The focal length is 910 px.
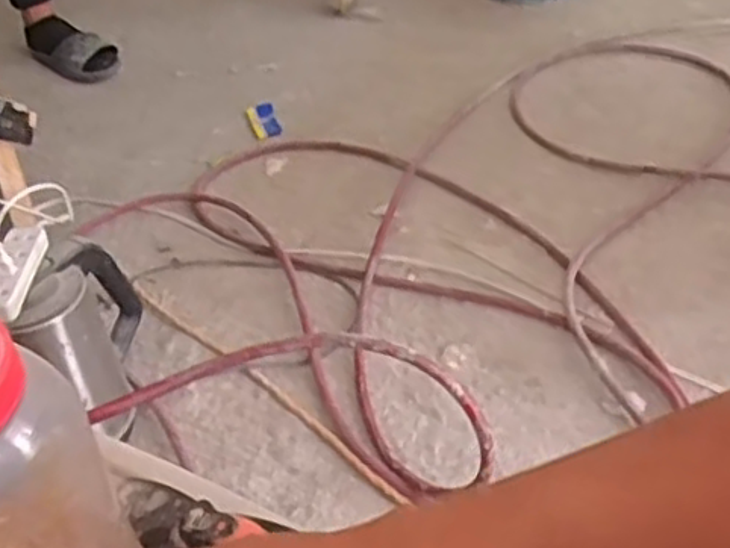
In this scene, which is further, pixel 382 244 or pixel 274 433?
pixel 382 244

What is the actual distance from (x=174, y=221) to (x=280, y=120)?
1.170 ft

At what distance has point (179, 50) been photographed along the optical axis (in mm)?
2018

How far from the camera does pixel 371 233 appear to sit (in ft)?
4.502

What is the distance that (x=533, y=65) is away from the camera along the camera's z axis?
183.8 cm

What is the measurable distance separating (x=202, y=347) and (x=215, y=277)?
0.170 m

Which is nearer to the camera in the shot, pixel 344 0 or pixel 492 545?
pixel 492 545

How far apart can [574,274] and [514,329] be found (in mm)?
144

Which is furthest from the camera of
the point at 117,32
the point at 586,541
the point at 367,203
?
the point at 117,32

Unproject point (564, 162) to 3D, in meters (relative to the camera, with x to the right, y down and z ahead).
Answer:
(0.322, -0.180, 1.500)

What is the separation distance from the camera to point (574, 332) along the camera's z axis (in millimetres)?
1159

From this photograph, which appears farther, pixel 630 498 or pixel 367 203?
pixel 367 203

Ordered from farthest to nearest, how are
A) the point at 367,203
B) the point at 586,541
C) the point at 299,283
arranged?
1. the point at 367,203
2. the point at 299,283
3. the point at 586,541

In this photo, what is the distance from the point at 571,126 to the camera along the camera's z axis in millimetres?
1590

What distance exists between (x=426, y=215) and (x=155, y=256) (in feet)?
1.384

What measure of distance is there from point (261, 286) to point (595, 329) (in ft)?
1.525

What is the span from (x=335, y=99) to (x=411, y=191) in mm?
398

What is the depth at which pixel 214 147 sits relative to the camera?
1.680 metres

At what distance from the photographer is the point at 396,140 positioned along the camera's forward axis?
1614 millimetres

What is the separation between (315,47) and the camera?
1.971 metres

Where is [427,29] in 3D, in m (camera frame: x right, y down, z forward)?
(0.135, -0.529, 2.005)

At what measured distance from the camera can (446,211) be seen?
1420 mm

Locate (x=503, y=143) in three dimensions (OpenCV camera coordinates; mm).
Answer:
(236, -223, 1579)
